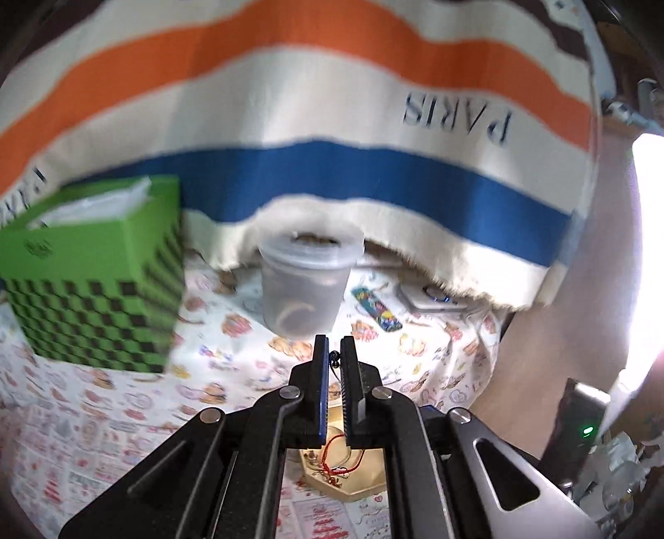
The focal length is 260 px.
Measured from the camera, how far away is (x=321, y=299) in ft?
0.721

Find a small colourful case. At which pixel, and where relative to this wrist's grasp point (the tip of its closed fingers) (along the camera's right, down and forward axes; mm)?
(376, 309), offset (53, 3, 160)

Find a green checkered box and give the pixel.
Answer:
[96,282]

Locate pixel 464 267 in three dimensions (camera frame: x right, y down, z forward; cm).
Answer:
(12.6, -0.8, 21.6)

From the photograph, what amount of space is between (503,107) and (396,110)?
10.8cm

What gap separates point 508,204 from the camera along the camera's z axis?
183mm

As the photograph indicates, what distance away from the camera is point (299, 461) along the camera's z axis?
24.2 cm

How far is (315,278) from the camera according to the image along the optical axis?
0.680ft

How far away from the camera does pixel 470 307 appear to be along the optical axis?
1.062ft

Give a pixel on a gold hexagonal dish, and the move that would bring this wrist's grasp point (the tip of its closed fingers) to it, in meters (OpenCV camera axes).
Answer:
(338, 481), offset (0.009, 0.195, 0.088)

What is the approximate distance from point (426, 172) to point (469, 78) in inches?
4.39

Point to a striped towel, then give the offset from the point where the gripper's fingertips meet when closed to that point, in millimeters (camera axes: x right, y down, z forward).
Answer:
(332, 178), offset (2, -129, 102)

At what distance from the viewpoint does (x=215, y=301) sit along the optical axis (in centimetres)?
25.9

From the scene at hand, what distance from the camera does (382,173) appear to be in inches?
9.93

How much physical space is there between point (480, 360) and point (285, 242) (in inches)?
14.06

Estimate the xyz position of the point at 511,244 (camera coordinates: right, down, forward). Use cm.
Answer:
(17.1, -3.1, 19.7)

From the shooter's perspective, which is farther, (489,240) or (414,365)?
(414,365)

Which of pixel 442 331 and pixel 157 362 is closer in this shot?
pixel 157 362

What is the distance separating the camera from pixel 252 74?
0.132m

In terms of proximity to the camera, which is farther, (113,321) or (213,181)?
(213,181)

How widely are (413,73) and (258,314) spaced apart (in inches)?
11.62

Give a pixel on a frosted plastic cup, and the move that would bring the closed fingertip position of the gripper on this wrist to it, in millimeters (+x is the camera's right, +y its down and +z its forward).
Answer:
(305,282), offset (-20, -30, 76)
